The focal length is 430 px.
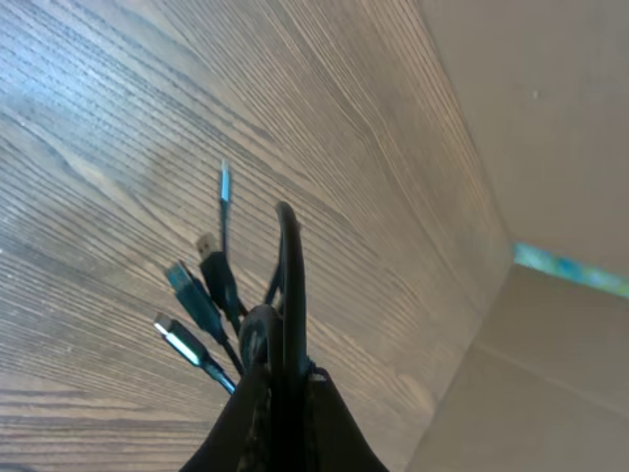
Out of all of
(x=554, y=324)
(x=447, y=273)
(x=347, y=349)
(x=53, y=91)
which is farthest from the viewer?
(x=554, y=324)

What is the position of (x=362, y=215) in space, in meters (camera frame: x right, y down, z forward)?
(0.061, -0.026, 0.556)

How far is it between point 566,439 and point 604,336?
0.215 metres

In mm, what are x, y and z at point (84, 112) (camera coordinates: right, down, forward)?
(-163, -88, 293)

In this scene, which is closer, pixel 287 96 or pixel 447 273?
pixel 287 96

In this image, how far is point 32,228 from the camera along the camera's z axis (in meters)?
0.290

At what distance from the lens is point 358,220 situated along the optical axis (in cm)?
55.2

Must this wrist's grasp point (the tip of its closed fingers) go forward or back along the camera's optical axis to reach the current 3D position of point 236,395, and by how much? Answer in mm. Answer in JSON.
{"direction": "back", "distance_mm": 18}

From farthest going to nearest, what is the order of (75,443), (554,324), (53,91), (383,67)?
(554,324) → (383,67) → (75,443) → (53,91)

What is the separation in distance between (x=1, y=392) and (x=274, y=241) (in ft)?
0.882

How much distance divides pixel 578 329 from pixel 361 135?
68.6cm

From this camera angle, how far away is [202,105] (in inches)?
14.02

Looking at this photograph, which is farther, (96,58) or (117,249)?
(117,249)

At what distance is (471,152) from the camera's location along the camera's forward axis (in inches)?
28.13

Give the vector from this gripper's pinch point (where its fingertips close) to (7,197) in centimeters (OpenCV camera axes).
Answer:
(-20.1, -6.0, 17.9)

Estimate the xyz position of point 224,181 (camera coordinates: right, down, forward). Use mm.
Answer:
(-84, -50, 392)

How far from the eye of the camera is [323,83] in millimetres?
444

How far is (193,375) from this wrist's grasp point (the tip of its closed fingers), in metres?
0.373

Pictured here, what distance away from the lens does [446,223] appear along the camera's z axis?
2.374 feet

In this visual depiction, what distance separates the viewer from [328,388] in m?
0.080

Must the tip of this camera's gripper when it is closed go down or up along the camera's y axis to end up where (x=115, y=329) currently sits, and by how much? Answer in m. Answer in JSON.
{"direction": "down", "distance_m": 0.047}

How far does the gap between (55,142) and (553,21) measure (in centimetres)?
48.6

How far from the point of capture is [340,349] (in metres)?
0.608

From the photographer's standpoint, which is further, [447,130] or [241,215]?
[447,130]

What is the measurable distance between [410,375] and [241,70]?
63.7 cm

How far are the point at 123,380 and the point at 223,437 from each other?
1.202ft

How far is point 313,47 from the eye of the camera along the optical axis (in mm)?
422
